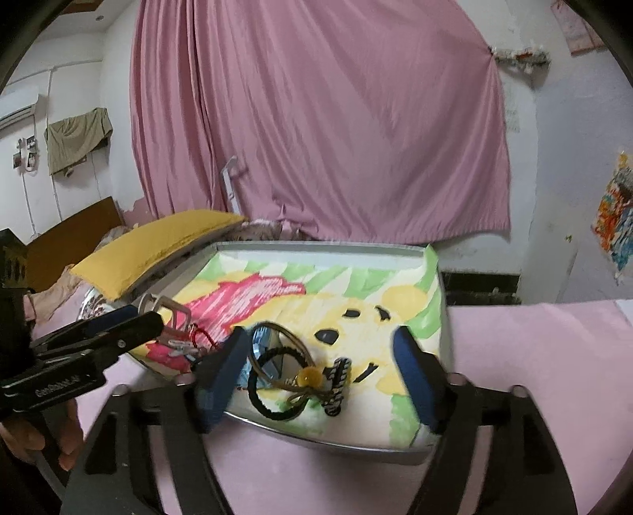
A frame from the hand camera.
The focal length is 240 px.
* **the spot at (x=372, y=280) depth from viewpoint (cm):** 29.9
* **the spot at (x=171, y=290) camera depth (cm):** 31.8
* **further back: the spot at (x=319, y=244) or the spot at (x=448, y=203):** spot at (x=448, y=203)
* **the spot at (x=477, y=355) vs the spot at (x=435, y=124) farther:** spot at (x=435, y=124)
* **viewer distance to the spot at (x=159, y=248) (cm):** 58.3
